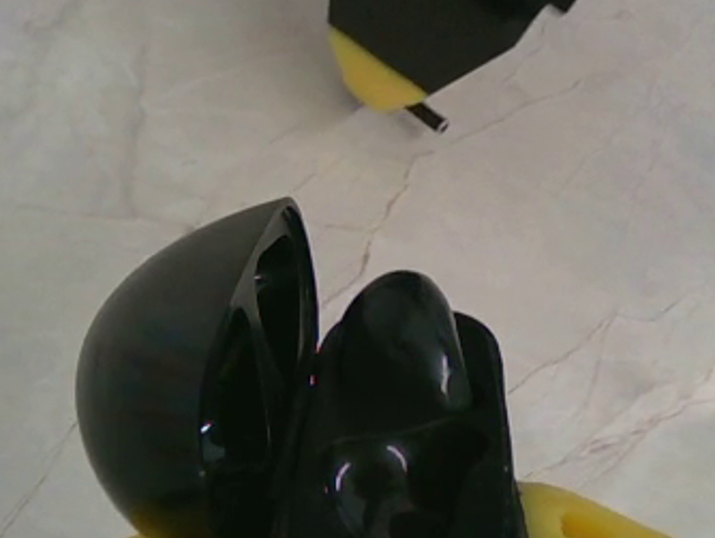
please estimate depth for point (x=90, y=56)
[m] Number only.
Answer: 0.264
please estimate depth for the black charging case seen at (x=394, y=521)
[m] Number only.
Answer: 0.072
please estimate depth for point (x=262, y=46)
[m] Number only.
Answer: 0.288
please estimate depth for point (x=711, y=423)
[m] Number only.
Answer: 0.275
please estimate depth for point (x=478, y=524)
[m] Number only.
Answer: 0.069
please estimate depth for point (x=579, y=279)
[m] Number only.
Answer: 0.285
